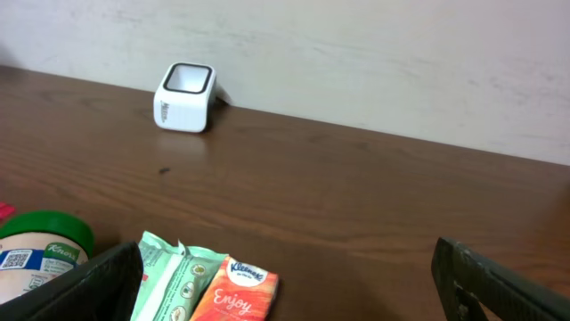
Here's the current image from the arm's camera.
Q: If the jar at column 46, row 237 is dragged toward the green pack at column 181, row 267, which side of the jar at column 46, row 237 trails, right or left?
A: left
Q: If I widen the canvas only on the side where the green pack at column 181, row 267 lies relative to the gripper, do I extend the left or right edge?
A: left
Q: Suppose a check flags an error unless the jar at column 46, row 237 sits right of the gripper from the camera's view. Would the check pass?
A: no
